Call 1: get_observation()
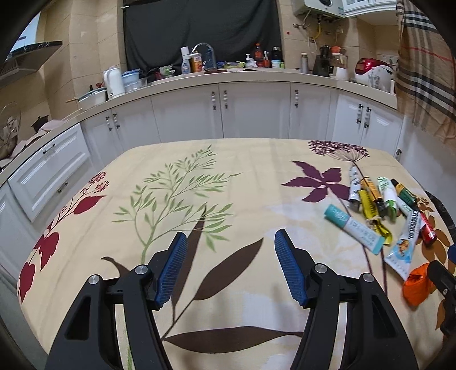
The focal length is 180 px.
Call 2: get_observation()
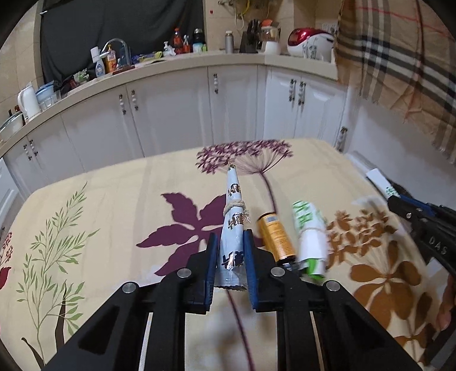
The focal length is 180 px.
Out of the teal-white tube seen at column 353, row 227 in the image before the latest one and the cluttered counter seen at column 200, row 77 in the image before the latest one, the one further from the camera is the cluttered counter.
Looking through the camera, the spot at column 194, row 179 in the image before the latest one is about 29 centimetres away.
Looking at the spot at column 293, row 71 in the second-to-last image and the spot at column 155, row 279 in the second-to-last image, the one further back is the spot at column 293, row 71 in the second-to-last image.
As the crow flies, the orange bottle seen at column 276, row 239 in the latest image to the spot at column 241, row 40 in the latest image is 153 centimetres.
